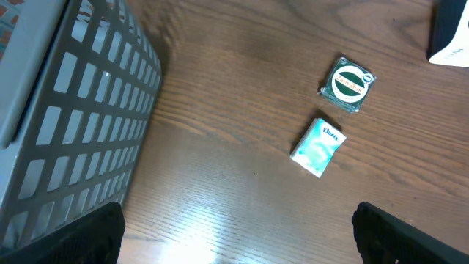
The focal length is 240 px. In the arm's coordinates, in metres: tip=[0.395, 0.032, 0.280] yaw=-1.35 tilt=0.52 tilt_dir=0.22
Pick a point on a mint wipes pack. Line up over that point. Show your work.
Mint wipes pack: pixel (323, 139)
Where the gripper would land: (235, 165)
Error right in the image ~ 0.129 m
Error up in the image ~ 0.040 m
Image right, in the arm's axes = (cos(yaw), sin(yaw)) = (cos(-1.35), sin(-1.35)) = (0.219, -0.976)
Image up, in the arm's axes = (-sin(yaw), cos(yaw)) = (0.976, 0.219)
Move = error right * image right + error up * image up = 0.129 * (0.219, -0.976) + 0.040 * (0.976, 0.219) = (0.067, -0.117) m
New position = tip + move = (0.395, 0.032) + (0.067, -0.117) = (0.462, -0.085) m
Length of the move = sqrt(0.067**2 + (-0.117)**2) = 0.135 m
Lined up already (within 0.02 m)? 0.135 >= 0.02, so no
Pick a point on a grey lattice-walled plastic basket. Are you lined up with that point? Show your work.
Grey lattice-walled plastic basket: pixel (75, 107)
Where the gripper would land: (235, 165)
Error right in the image ~ -0.120 m
Error up in the image ~ 0.057 m
Image right, in the arm's axes = (cos(yaw), sin(yaw)) = (cos(-1.35), sin(-1.35)) = (0.219, -0.976)
Image up, in the arm's axes = (-sin(yaw), cos(yaw)) = (0.976, 0.219)
Move = error right * image right + error up * image up = -0.120 * (0.219, -0.976) + 0.057 * (0.976, 0.219) = (0.029, 0.130) m
New position = tip + move = (0.395, 0.032) + (0.029, 0.130) = (0.424, 0.162) m
Length of the move = sqrt(0.029**2 + 0.130**2) = 0.133 m
Lined up (within 0.02 m)? 0.133 >= 0.02, so no
